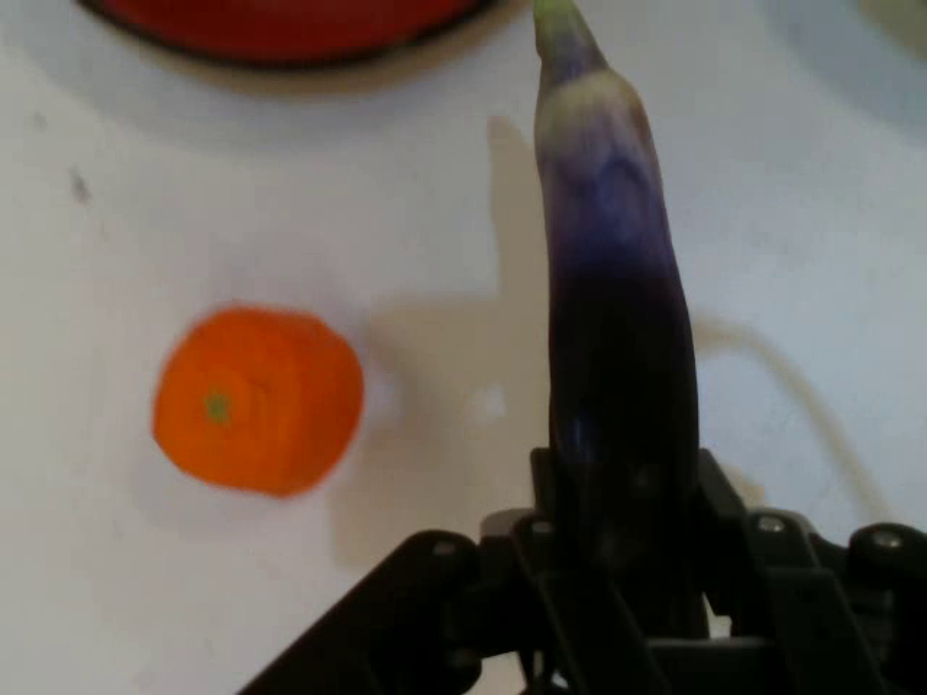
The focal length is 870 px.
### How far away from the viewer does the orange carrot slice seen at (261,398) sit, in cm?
26.3 cm or so.

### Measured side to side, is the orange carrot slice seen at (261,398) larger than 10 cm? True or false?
False.

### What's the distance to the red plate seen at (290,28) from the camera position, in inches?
Close to 11.6 in.

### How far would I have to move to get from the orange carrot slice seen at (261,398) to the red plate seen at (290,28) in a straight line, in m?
My estimate is 0.126 m.

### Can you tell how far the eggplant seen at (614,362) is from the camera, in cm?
Roughly 15.1 cm.

